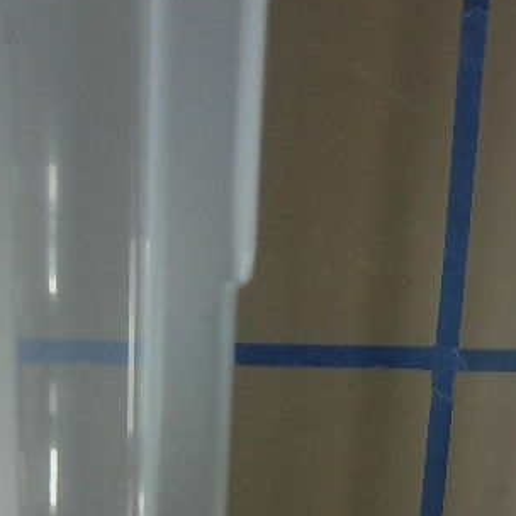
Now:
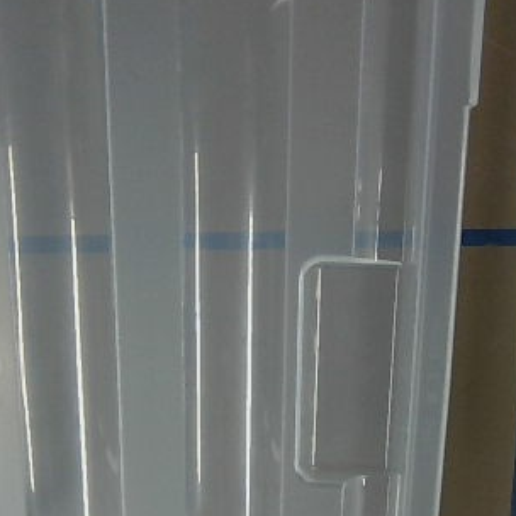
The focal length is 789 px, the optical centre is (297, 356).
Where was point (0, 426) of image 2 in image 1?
out of view
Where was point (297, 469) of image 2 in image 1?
out of view
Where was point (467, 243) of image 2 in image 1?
[347, 364]
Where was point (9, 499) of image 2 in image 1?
out of view
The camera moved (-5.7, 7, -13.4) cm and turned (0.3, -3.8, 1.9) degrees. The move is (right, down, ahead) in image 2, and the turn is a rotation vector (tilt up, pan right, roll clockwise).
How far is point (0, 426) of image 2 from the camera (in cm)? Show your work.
In image 1: out of view, so can't triangulate
Depth by eye ≈ 41.7 cm
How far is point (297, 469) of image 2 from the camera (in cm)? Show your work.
In image 1: out of view, so can't triangulate
Depth by eye ≈ 42.5 cm
